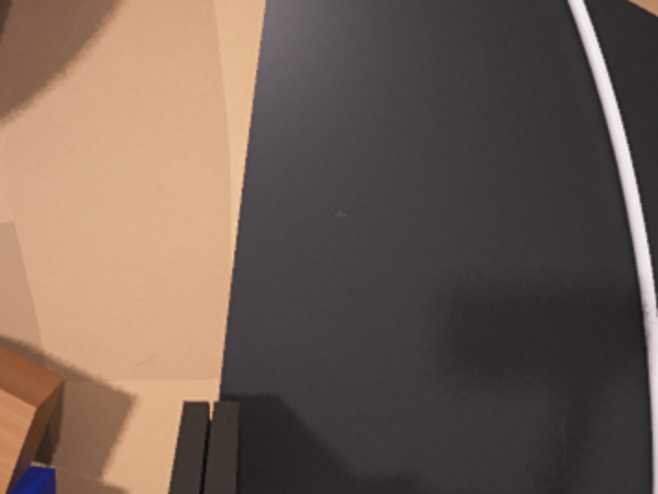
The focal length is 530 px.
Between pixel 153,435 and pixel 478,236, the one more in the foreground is pixel 153,435.
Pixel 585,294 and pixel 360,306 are 7.5 cm apart.
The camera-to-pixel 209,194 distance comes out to 12.3 cm.
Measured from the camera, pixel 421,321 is 13.6 cm away.
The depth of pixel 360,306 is 13.2 cm.
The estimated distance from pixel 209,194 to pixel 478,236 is 7.3 cm.
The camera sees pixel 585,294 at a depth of 15.1 cm.
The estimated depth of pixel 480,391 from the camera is 14.1 cm.
